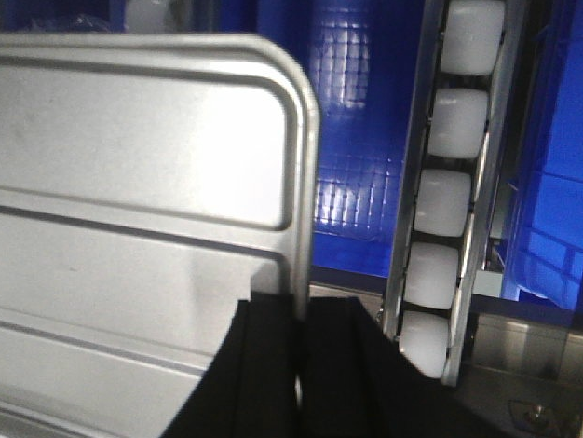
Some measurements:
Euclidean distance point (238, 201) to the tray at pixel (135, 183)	0.03 meters
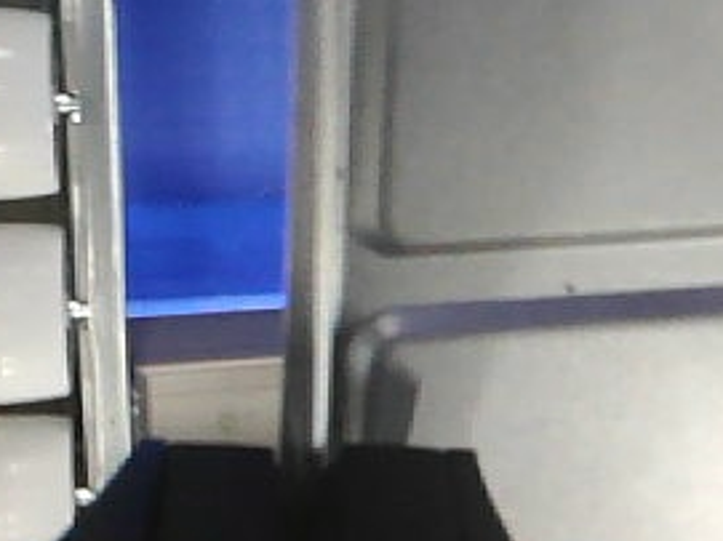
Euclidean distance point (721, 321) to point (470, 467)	0.05 meters
